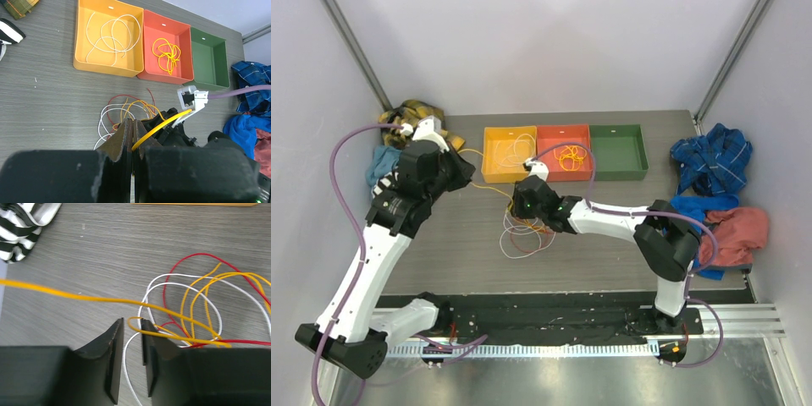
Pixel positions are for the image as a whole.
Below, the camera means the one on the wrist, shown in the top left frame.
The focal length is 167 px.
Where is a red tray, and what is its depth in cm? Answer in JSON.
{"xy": [186, 59], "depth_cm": 57.2}
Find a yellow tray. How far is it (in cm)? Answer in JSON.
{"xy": [132, 51], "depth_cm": 52.1}
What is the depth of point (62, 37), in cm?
43.5
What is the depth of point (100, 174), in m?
0.036
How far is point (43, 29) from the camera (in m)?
0.418
